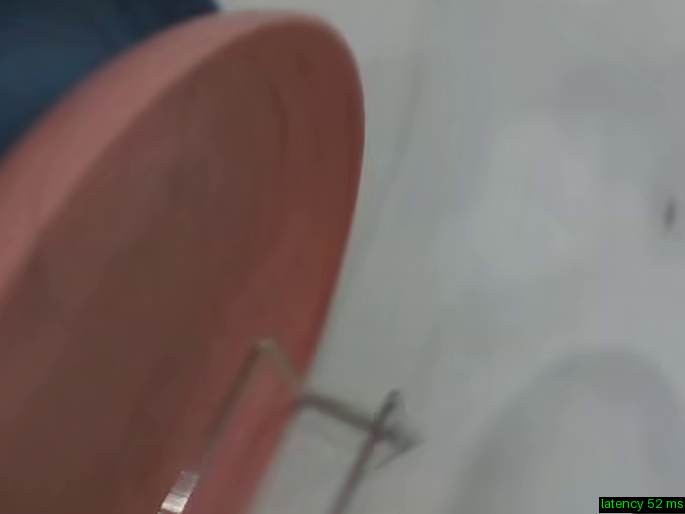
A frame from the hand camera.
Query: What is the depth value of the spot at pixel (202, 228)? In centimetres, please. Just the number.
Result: 28.4
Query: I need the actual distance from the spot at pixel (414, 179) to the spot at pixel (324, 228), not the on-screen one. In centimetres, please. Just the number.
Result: 8.0
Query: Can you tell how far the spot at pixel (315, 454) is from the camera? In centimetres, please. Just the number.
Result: 36.3
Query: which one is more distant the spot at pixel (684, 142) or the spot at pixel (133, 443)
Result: spot at pixel (684, 142)
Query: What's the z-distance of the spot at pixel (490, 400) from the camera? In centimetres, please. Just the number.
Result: 36.9
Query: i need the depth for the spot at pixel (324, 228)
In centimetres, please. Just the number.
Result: 32.9
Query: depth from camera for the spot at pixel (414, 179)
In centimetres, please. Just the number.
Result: 40.0
